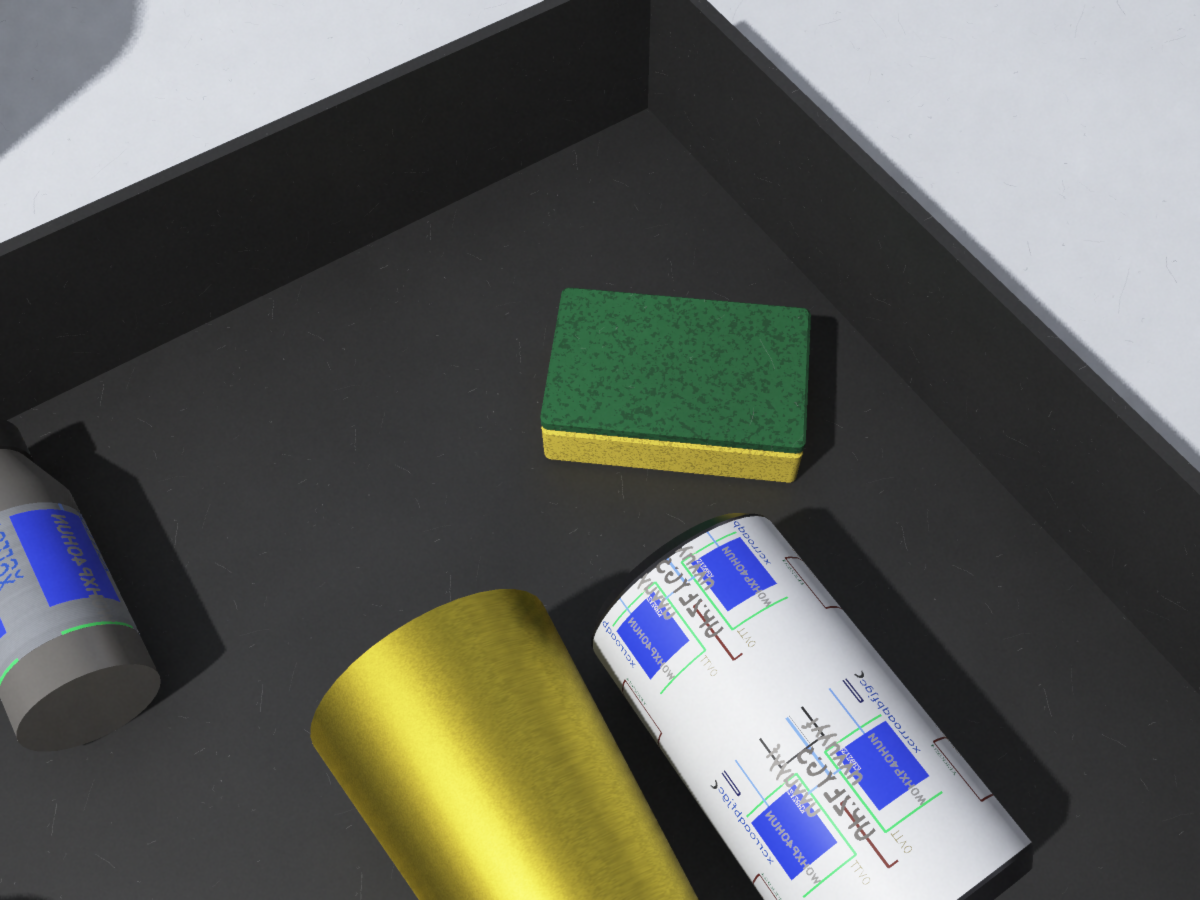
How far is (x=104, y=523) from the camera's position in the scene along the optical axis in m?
0.413

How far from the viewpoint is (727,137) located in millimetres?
462

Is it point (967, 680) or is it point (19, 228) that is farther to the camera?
point (19, 228)

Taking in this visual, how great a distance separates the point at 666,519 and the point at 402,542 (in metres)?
0.090

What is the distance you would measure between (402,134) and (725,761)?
25.7 centimetres

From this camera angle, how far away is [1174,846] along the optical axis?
35.4 centimetres

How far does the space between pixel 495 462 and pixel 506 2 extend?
9.60 inches

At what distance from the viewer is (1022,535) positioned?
40.6cm

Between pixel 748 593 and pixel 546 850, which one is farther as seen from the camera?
pixel 748 593

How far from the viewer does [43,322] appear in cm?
41.1

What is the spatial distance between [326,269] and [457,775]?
0.787ft

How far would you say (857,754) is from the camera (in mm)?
303

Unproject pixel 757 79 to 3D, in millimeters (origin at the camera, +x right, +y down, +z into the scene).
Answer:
(56, -131, 423)

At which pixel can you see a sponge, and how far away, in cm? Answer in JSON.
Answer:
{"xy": [678, 384], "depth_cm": 40.6}

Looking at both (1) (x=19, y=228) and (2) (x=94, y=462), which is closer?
(2) (x=94, y=462)

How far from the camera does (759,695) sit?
313 millimetres

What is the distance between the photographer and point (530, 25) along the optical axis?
436mm

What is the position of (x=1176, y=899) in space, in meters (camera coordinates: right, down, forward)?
(0.167, 0.130, 0.347)
